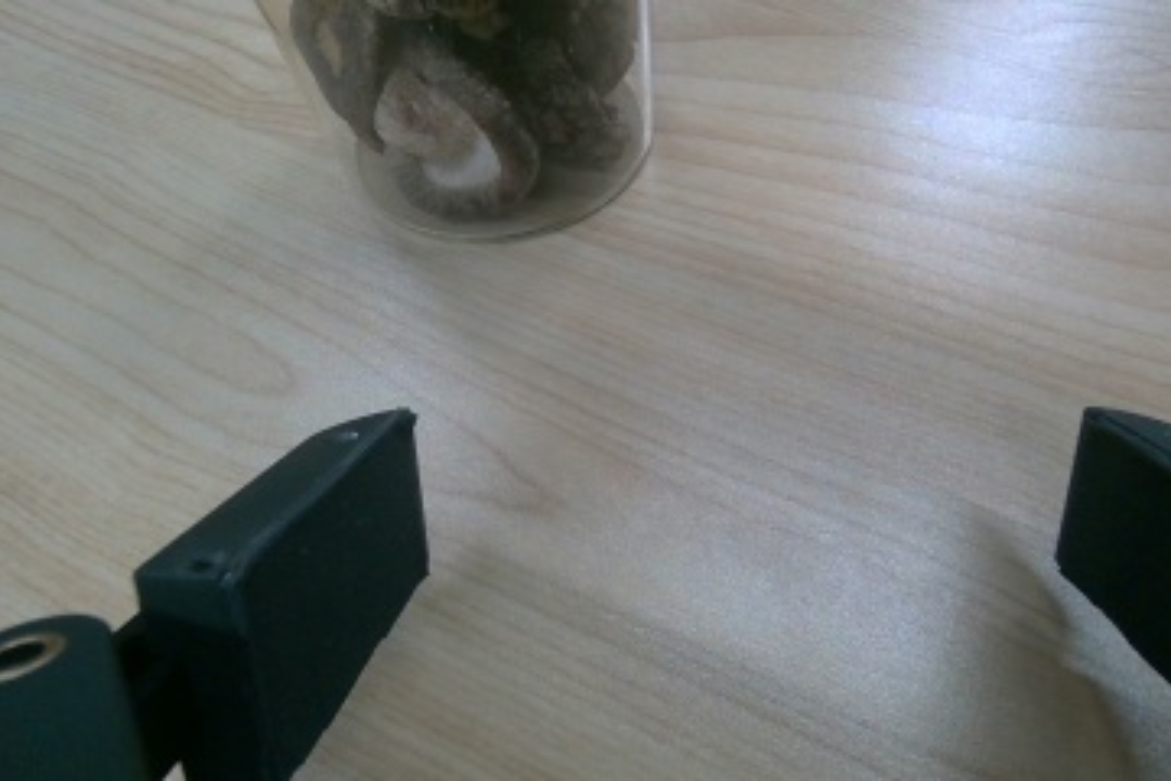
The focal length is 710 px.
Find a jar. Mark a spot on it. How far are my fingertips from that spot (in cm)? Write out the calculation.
Where the fingertips would meet: pixel (737, 431), depth ≈ 11.2 cm
Jar: pixel (479, 92), depth ≈ 11.2 cm
Ahead = object depth − fingertip depth = 11.2 − 11.2 = 0.0 cm
Right of the fingertips ≈ -4.1 cm
Down from the fingertips ≈ -5.4 cm
Distance = √(ahead² + right² + down²) = √(0.0² + (-4.1)² + (-5.4)²) = 6.8 cm
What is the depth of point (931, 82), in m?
0.158
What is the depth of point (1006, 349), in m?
0.122
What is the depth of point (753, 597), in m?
0.100
